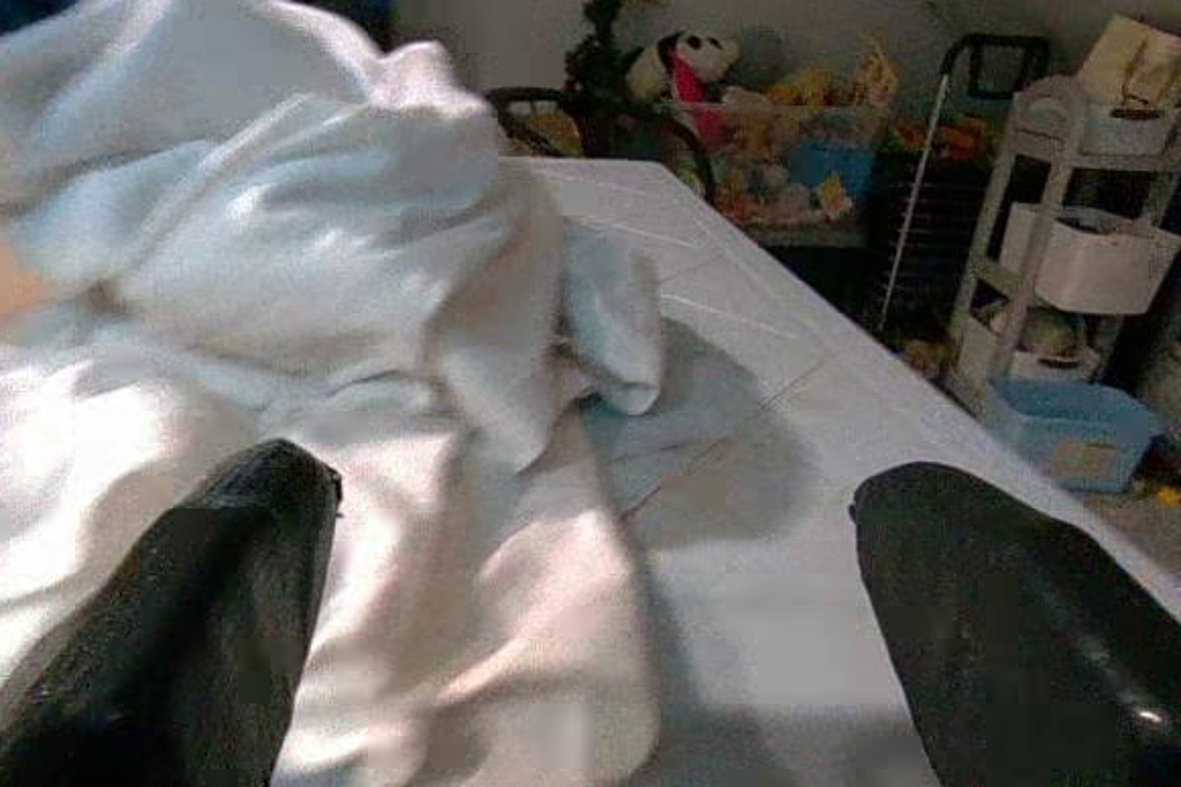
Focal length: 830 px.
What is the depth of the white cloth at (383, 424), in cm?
20.0
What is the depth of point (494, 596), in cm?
19.4
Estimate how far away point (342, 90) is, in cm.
23.6
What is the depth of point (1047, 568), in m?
0.070
